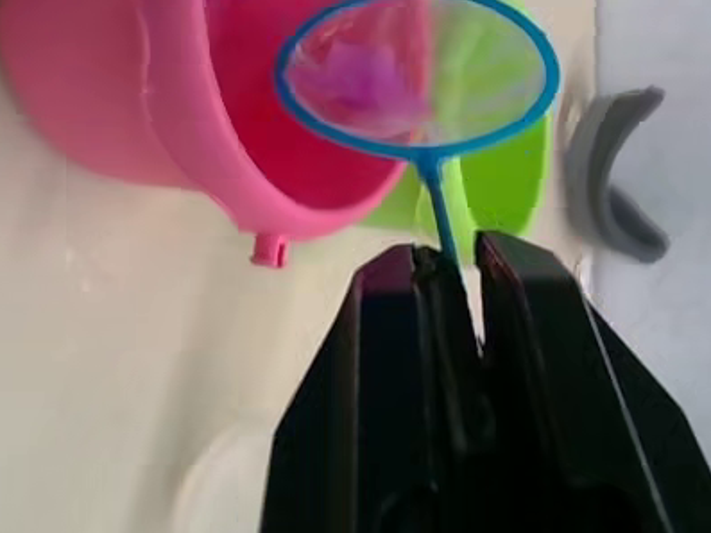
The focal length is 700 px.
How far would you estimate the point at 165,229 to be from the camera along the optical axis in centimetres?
24.7

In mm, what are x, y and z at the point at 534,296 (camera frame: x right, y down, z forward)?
(18, 3, 71)

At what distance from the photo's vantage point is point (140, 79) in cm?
16.8

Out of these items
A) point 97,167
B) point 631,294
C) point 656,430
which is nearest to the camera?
point 656,430

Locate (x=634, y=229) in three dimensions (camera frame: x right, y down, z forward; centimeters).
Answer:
(26.8, -3.5, 64.9)

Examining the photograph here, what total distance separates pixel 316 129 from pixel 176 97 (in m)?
0.032

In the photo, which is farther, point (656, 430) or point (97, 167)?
point (97, 167)

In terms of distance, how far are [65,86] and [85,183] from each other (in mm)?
39

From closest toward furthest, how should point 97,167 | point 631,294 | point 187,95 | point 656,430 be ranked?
point 656,430, point 187,95, point 97,167, point 631,294

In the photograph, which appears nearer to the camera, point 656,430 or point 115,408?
point 656,430

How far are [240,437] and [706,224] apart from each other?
22.63 inches

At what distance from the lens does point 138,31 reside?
0.529ft

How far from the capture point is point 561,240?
1.899ft

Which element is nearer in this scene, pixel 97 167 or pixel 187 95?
pixel 187 95

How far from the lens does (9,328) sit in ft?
0.683

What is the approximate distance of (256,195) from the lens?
178 millimetres

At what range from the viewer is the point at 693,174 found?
677mm

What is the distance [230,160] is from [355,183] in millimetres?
54

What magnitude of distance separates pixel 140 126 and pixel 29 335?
7.6cm

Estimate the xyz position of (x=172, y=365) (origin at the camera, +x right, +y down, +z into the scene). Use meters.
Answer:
(-0.064, 0.034, 0.256)

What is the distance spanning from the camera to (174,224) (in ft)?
0.818

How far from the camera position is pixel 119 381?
0.240 m

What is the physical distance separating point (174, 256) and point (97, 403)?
0.176 ft
